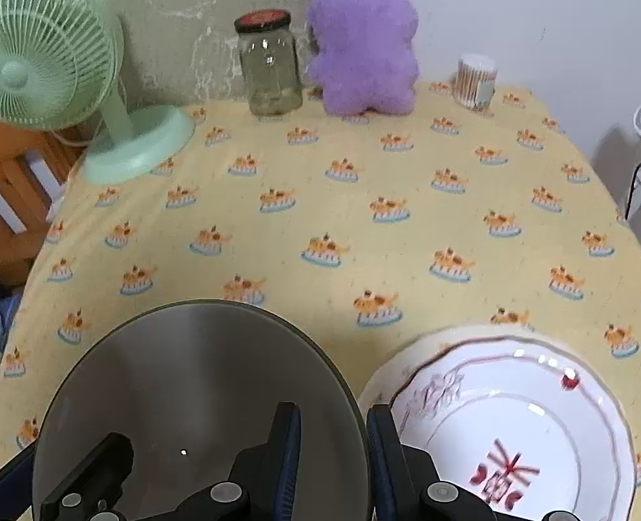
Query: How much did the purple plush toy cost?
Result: I can't tell its price from the photo.
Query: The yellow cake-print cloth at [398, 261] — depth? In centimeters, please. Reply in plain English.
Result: Somewhere near 34.7 centimeters.
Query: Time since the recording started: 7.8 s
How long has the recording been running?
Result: 7.8 seconds
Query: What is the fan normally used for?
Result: Blowing air to cool people
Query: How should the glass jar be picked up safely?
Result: Grip it gently but firmly around its body and keep it upright, since glass can break.
